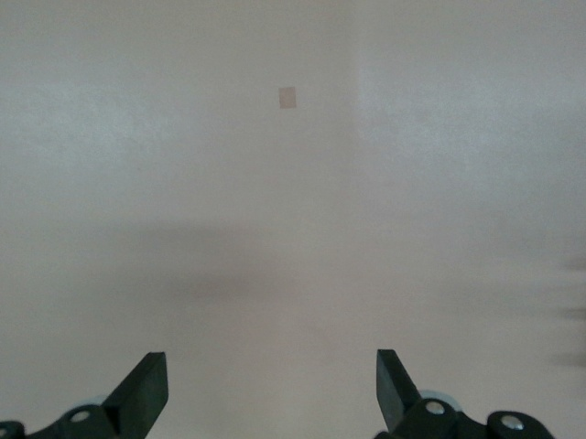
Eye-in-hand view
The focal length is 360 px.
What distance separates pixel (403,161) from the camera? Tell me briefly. Somewhere near 51.8 cm.
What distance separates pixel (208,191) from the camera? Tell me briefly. Somewhere near 54.5 cm.
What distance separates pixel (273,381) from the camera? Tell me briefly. Somewhere near 58.4 cm.
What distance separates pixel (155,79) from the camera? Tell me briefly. Somewhere near 52.4 cm.
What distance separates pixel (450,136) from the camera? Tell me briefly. Somewhere near 50.8 cm.
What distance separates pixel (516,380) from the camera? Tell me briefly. Somewhere near 55.5 cm.
